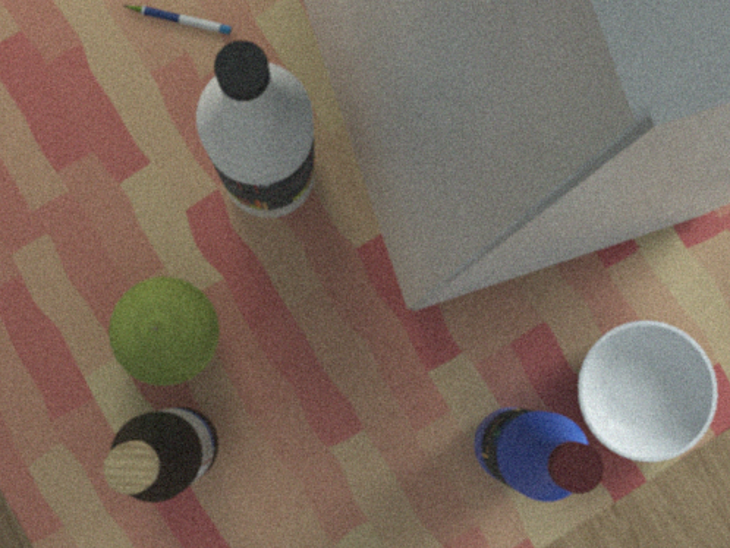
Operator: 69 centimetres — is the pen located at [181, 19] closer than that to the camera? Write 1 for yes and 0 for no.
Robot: 0
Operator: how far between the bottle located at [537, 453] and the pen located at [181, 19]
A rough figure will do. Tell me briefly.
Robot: Just about 46 centimetres.
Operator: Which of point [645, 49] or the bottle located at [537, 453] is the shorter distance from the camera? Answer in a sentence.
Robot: Point [645, 49] is closer.
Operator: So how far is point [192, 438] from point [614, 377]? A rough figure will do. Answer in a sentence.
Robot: That's roughly 35 centimetres.
